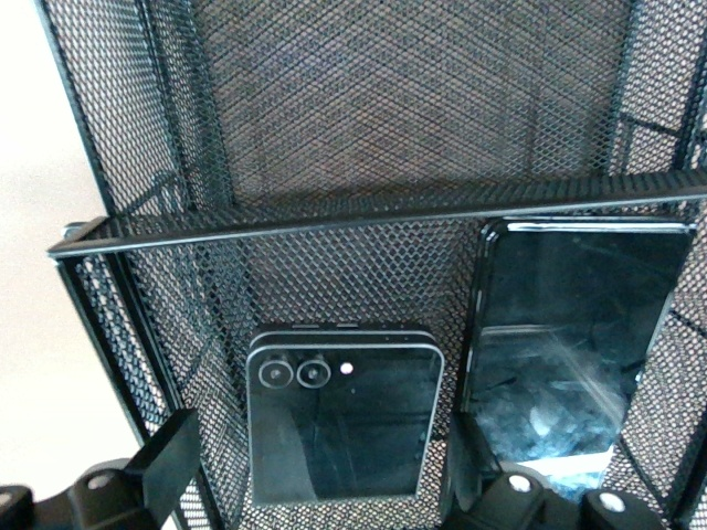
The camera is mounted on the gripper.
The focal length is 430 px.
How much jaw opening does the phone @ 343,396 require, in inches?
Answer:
Roughly 2.8 in.
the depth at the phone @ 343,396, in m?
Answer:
Roughly 0.161 m.
